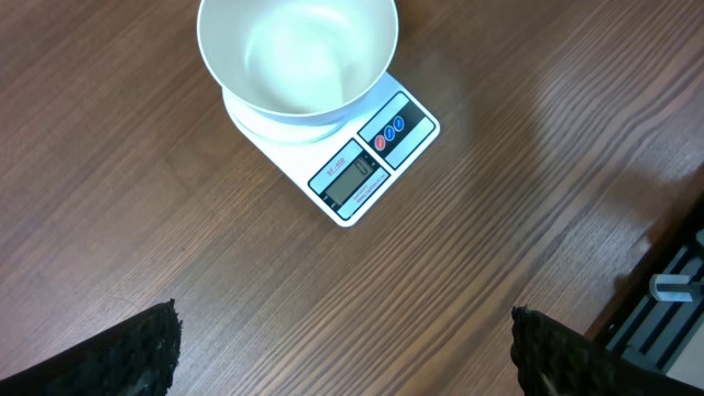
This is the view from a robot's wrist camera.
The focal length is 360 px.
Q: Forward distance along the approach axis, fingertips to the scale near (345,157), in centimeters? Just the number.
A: 27.1
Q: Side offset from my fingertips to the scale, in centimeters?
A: left by 0.7
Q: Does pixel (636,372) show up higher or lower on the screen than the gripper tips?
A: lower
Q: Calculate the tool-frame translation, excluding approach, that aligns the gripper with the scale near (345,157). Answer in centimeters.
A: left by 0.7, down by 5.0
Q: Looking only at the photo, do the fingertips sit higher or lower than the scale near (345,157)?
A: lower
